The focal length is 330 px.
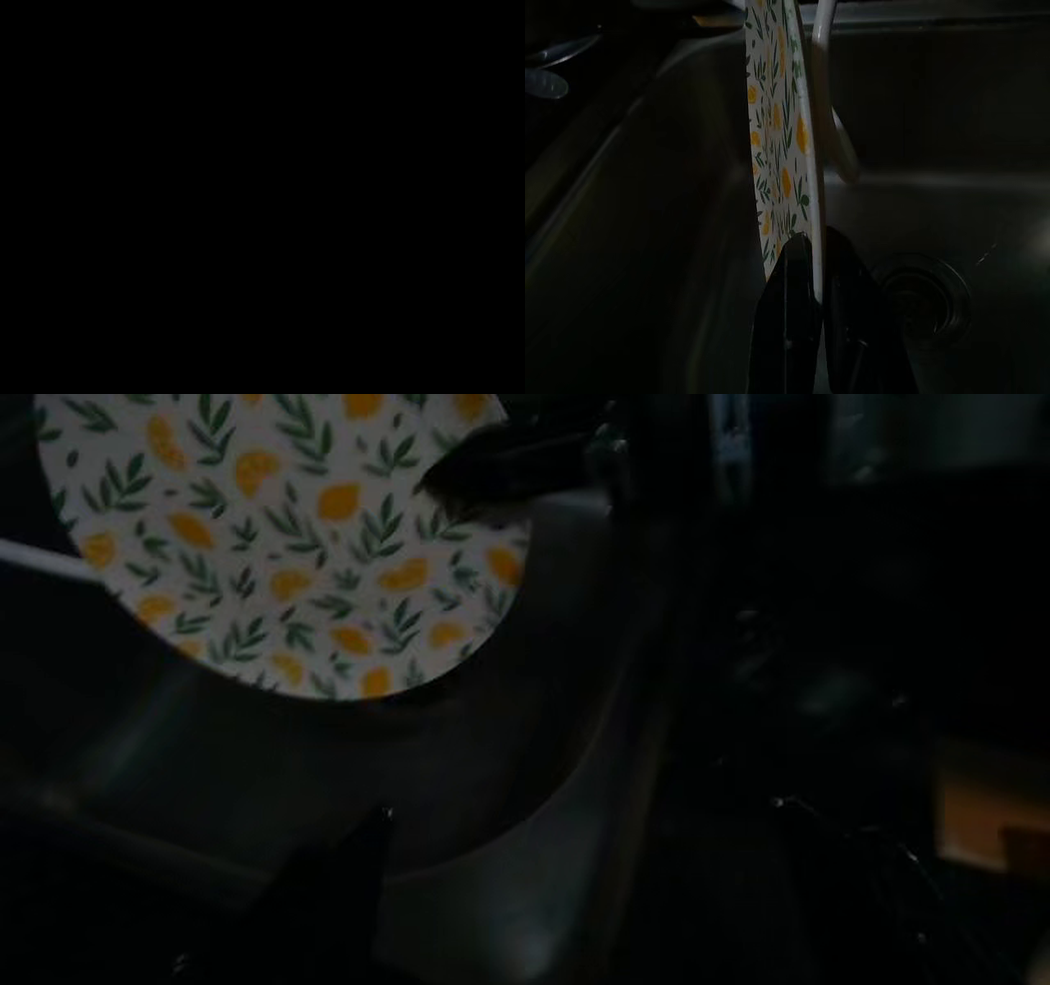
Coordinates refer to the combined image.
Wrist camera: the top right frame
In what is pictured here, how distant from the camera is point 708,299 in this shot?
0.357 metres

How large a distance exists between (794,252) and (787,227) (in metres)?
0.060

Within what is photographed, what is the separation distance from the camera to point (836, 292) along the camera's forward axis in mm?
71

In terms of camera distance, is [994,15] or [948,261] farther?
[948,261]

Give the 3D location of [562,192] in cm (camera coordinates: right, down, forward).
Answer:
(-14.6, 0.2, 21.5)

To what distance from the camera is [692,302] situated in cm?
34.7

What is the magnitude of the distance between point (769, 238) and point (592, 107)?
17.4 centimetres

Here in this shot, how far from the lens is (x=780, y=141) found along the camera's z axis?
0.443ft

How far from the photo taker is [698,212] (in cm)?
37.0

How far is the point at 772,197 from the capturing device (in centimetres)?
17.5

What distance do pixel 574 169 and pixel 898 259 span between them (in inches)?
12.60

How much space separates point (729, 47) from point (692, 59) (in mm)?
38

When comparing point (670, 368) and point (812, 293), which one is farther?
point (670, 368)

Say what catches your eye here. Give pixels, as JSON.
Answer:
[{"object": "plate", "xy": [775, 140]}]

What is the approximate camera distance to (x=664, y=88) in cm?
30.5

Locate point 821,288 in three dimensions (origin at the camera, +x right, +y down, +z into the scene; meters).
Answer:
(0.008, 0.023, 0.075)

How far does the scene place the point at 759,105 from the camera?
17.8 cm

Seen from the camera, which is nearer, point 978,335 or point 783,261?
point 783,261
